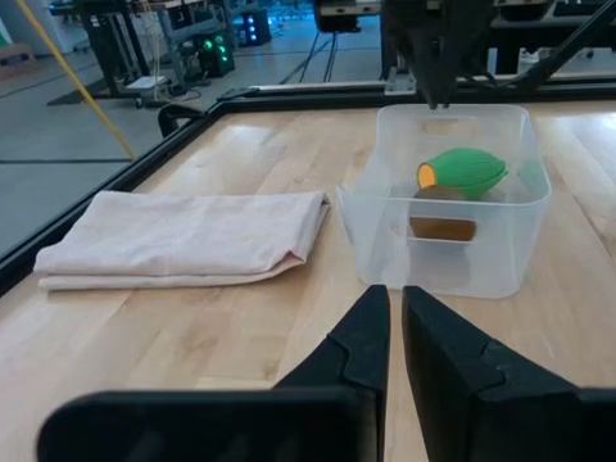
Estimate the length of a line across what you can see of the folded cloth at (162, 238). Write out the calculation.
True size ≈ 22.3 cm
Endpoints: (60, 241), (316, 235)
Size in the image = √((316 - 60)² + (241 - 235)²) = 256 px
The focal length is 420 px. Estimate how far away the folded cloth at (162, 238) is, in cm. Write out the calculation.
Distance = focal length · true size / size in the image = 420 · 22.3 / 256 = 36.6 cm
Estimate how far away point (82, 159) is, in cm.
272.7
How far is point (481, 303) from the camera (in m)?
0.290
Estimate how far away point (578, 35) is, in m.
0.588
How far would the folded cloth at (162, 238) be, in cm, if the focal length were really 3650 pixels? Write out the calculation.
Distance = focal length · true size / size in the image = 3650 · 22.3 / 256 = 317.9 cm
